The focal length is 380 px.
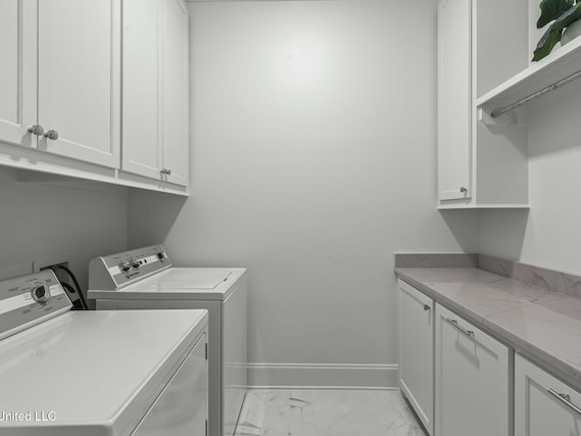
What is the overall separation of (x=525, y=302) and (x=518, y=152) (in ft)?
2.95

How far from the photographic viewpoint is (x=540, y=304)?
150cm

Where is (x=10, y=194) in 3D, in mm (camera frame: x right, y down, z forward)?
(-1080, -91, 1462)

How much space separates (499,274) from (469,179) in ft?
2.07

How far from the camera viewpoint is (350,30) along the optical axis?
2523 millimetres

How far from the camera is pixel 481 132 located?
6.58 ft

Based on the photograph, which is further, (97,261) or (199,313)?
(97,261)

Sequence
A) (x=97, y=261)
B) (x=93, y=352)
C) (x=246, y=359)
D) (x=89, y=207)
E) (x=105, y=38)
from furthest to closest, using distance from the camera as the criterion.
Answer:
(x=246, y=359), (x=89, y=207), (x=97, y=261), (x=105, y=38), (x=93, y=352)

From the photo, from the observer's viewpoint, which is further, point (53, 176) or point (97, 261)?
point (97, 261)

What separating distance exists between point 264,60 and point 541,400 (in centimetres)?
234

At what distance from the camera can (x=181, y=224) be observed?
8.42 ft

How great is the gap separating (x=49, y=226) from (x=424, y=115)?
2.26 m

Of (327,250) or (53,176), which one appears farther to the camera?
(327,250)

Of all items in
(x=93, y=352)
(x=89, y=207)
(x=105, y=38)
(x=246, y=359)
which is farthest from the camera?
(x=246, y=359)

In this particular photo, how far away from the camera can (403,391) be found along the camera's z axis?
2.34m

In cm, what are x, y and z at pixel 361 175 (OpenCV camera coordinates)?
(48, -29, 254)

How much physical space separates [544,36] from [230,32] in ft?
6.02

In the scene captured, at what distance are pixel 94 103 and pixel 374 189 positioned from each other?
5.75ft

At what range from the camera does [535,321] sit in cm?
126

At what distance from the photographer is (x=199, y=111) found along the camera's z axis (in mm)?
2551

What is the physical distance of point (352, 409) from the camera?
2263mm

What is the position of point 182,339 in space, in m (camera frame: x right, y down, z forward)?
(-0.33, 0.37, 1.15)

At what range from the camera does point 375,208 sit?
2537 millimetres
